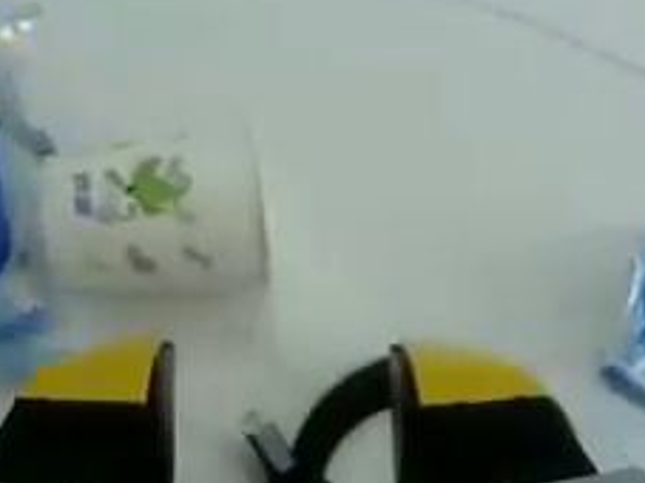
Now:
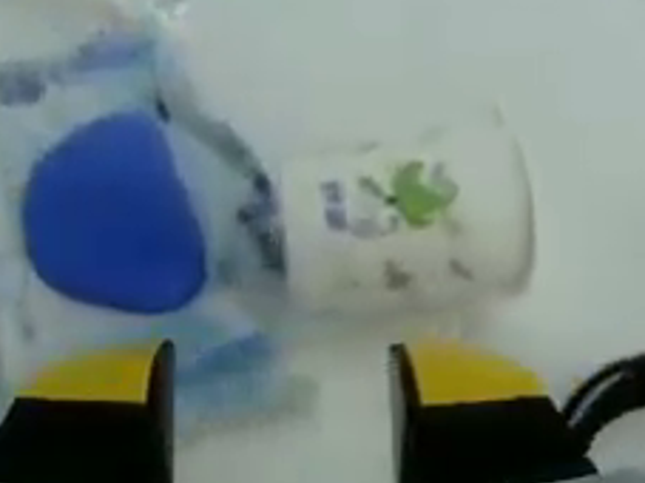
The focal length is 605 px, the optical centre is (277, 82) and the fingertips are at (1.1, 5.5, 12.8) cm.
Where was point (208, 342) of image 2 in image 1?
out of view
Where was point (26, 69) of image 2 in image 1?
out of view
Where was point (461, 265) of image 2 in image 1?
[196, 251]
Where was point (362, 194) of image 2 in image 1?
[106, 184]
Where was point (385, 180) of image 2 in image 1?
[126, 172]
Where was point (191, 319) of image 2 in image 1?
out of view
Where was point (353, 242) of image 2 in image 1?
[97, 227]
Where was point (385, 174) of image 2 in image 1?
[127, 167]
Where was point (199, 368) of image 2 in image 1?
out of view
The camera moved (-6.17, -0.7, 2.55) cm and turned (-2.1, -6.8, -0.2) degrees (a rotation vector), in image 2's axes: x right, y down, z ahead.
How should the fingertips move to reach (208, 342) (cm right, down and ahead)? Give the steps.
Same point in image 1: out of view, so can't triangulate
Depth ~ 20.0 cm
Right of the camera ~ -2.5 cm
Down from the camera ~ 9.3 cm
Offset = (right, down, depth) - fingertips = (-2.5, 9.3, 20.0) - (1.1, 5.5, 12.8) = (-3.6, 3.8, 7.2) cm
Would closing now pinch that exact spot? no
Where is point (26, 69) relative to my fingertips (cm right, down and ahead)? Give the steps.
Same point in image 1: out of view, so can't triangulate
Depth ~ 31.1 cm
Right of the camera ~ -13.7 cm
Down from the camera ~ -0.7 cm
Offset = (right, down, depth) - fingertips = (-13.7, -0.7, 31.1) - (1.1, 5.5, 12.8) = (-14.8, -6.2, 18.3) cm
Would closing now pinch that exact spot? no
